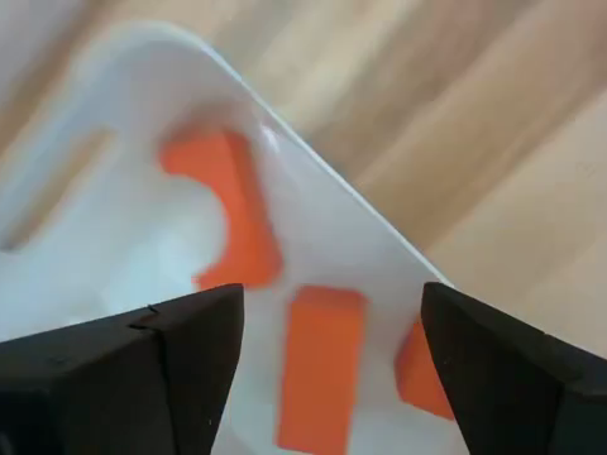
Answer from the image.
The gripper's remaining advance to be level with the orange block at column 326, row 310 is 5 centimetres.
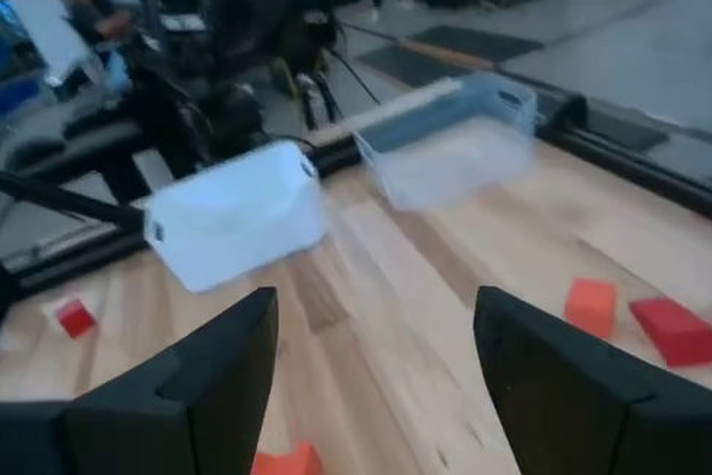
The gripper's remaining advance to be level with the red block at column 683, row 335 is 17 centimetres.
